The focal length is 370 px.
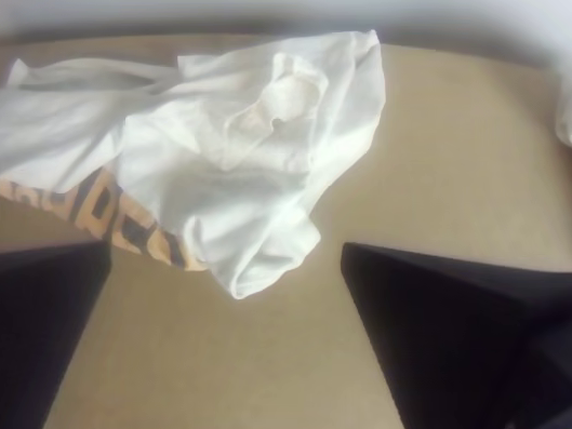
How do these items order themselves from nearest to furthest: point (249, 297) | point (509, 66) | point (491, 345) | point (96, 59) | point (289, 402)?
point (491, 345)
point (289, 402)
point (249, 297)
point (509, 66)
point (96, 59)

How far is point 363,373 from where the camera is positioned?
0.927ft

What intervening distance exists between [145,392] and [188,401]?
1.65 inches

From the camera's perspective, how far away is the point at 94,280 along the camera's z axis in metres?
0.092

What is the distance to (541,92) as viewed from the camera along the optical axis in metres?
0.351

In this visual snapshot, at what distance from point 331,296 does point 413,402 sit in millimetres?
236

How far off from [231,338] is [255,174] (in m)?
0.147

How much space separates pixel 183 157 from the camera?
340 mm

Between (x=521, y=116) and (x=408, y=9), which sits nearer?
(x=521, y=116)

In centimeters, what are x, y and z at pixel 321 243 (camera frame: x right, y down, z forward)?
(3.2, 2.6, 32.8)

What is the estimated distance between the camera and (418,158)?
1.134 feet

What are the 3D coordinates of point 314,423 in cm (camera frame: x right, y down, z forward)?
(2.9, 17.3, 27.1)

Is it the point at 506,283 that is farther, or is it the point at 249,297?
the point at 249,297

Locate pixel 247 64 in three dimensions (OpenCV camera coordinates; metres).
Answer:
(-0.038, -0.155, 0.362)

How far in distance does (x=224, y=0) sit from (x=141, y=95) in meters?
0.274

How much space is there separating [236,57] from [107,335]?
31.9 cm

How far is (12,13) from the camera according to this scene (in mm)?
604

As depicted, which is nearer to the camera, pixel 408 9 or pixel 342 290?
pixel 342 290

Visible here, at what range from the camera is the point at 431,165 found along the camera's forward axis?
34.0cm

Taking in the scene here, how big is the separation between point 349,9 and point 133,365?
21.40 inches

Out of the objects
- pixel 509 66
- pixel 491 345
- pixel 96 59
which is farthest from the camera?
pixel 96 59

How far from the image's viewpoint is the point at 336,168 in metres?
0.338

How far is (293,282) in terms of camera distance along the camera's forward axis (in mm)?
318
